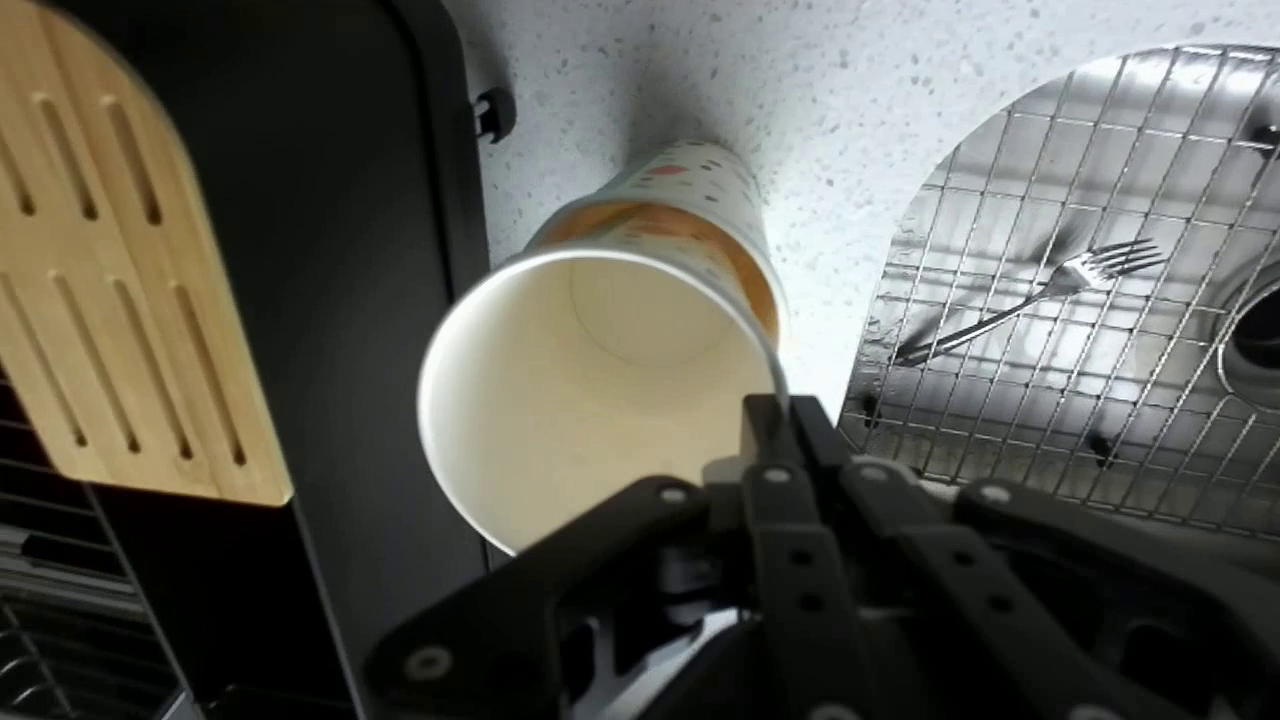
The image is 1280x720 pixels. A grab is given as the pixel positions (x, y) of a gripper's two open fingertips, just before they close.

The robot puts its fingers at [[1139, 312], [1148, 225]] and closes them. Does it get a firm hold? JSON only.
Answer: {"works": false, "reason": "off_balance"}

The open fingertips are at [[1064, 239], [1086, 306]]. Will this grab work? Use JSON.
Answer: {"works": true}

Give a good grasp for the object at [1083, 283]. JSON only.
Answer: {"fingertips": [[1056, 316], [1065, 231]]}

